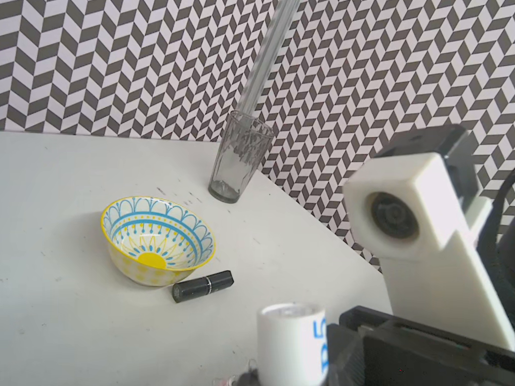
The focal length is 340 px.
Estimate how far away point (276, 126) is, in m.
0.853
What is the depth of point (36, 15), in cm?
45.9
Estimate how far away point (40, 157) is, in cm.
46.8
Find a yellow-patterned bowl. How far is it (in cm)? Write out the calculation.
Position in the image: (163, 242)
Edges: (110, 253), (204, 223)
Size in pixels = sqrt((204 - 110)^2 + (253 - 223)^2) = 99 px
Actual size: about 11.7 cm
Distance from the camera = focal length * actual size / size in pixels = 340 * 11.7 / 99 = 40.2 cm
